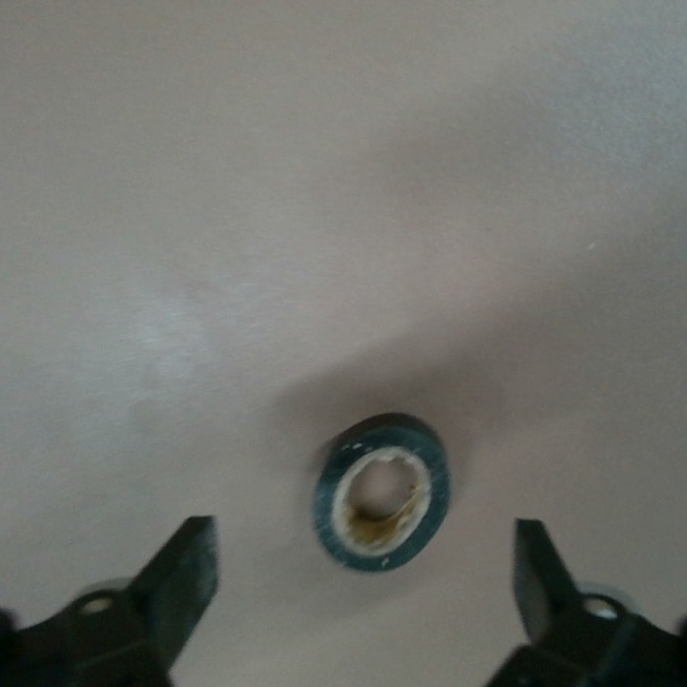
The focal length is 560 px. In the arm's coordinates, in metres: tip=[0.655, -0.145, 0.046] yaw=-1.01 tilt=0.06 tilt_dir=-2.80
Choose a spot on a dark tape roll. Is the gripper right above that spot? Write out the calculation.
Dark tape roll: at (361, 543)
Spot straight below the gripper: (374, 492)
Offset right in the picture: about -0.004 m
Offset up in the picture: about -0.014 m
Picture right, in the arm's axes = (cos(yaw), sin(yaw)) = (cos(-1.01), sin(-1.01)) = (0.532, -0.847)
Picture up, in the arm's axes = (-sin(yaw), cos(yaw)) = (0.847, 0.532)
Move = offset right * picture right + offset up * picture up = -0.004 * (0.532, -0.847) + (-0.014) * (0.847, 0.532) = (-0.014, -0.004) m
New position = tip + move = (0.655, -0.145) + (-0.014, -0.004) = (0.641, -0.149) m
Length of the move = sqrt((-0.014)^2 + (-0.004)^2) = 0.015 m
Lined up (within 0.02 m)? 0.015 < 0.02, so yes
